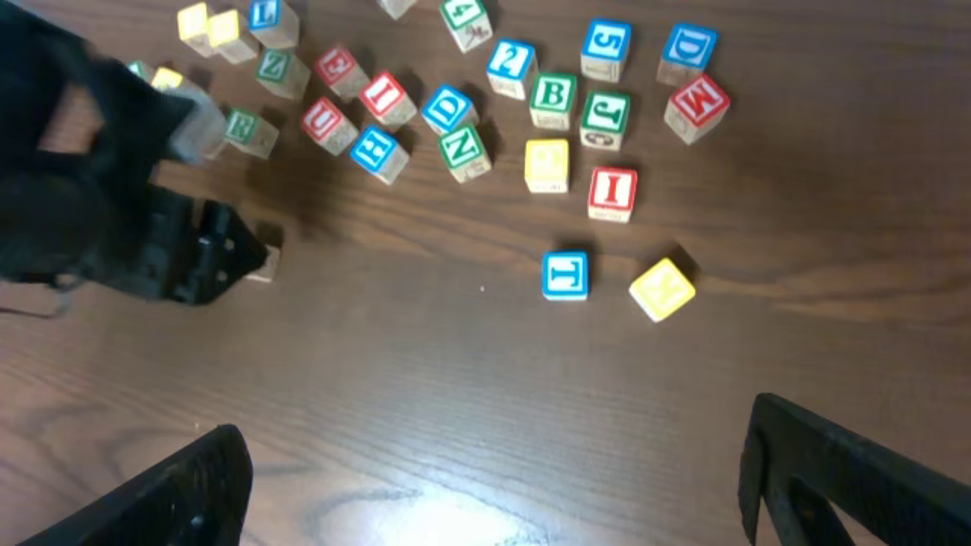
Straight-line range from the fingertips to the pale block located at (548, 152): 11.4 inches.
